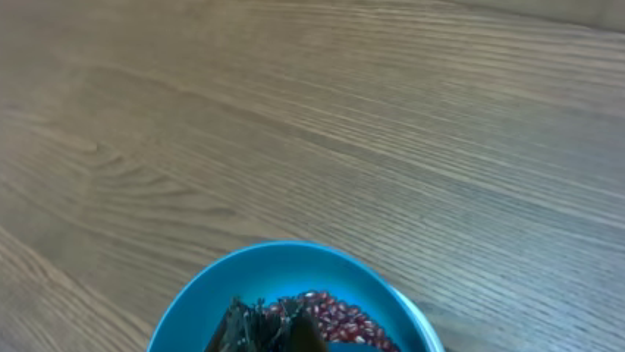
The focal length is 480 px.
**Question:** 20 cm: is the spot at x=97, y=27 farther than that from the camera? Yes or no?
**Answer:** yes

**Question:** Which one is more in the foreground, the spot at x=421, y=165 or the spot at x=104, y=6?
**Answer:** The spot at x=421, y=165 is nearer the lens.

**Question:** What is the depth value of the spot at x=53, y=126? Give it in centimeters.
**Answer:** The spot at x=53, y=126 sits about 51.3 cm away.

**Question:** How far off is the spot at x=341, y=308 from the spot at x=53, y=126? Give it in centimeters.
**Answer:** 39.5 cm or so.

**Question:** in the picture how much farther away the spot at x=442, y=242 is than the spot at x=341, y=308
Give it in centimeters.
**Answer:** Roughly 4.8 cm.

**Question:** What's the camera's distance to the spot at x=590, y=231? Give it in centimeters.
**Answer:** It's 33.6 cm away.

